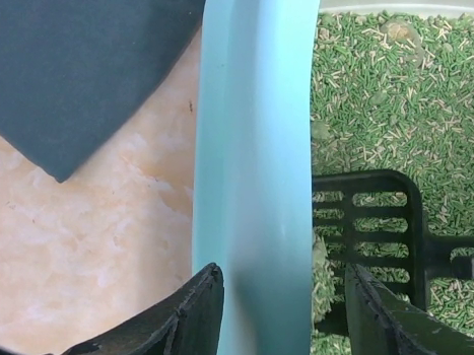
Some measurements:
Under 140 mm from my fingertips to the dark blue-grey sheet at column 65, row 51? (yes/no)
No
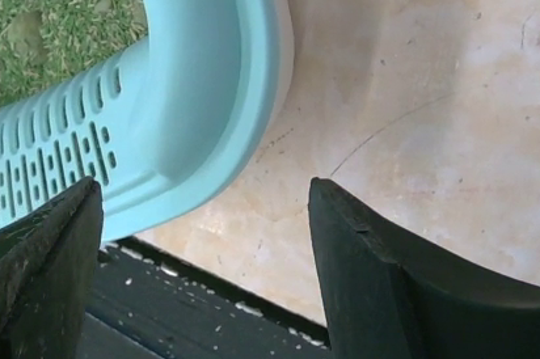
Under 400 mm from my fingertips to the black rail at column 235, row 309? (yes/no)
Yes
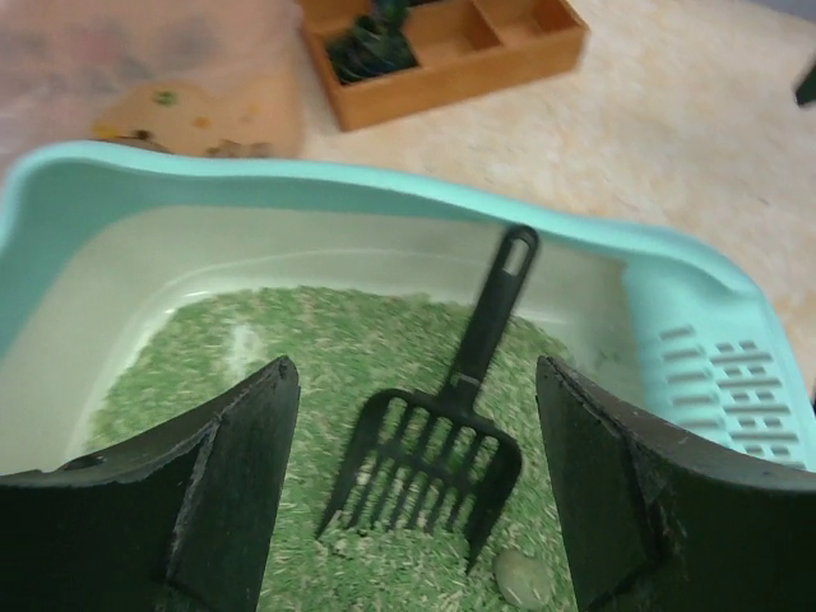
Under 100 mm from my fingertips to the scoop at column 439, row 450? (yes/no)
No
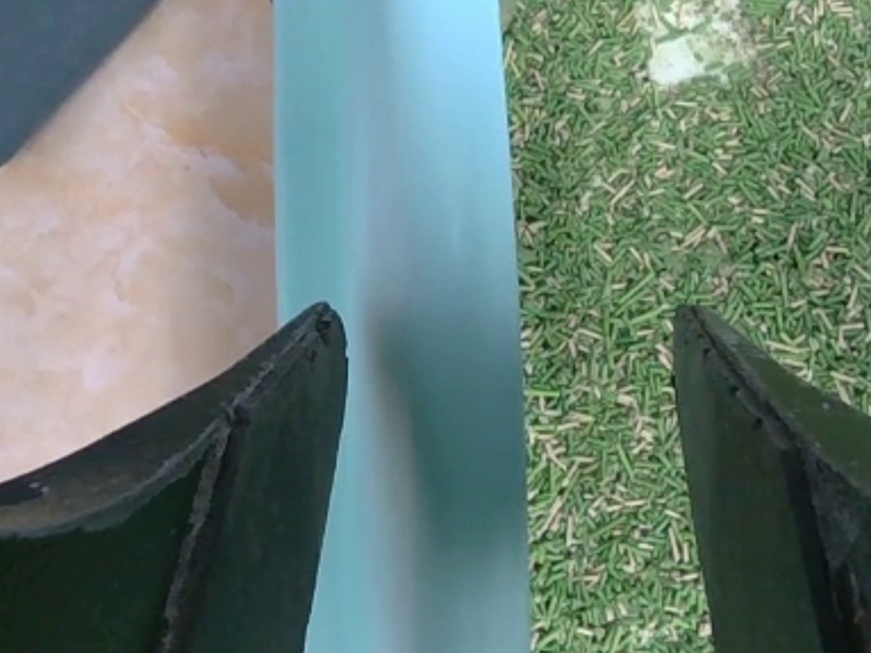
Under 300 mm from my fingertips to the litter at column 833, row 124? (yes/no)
Yes
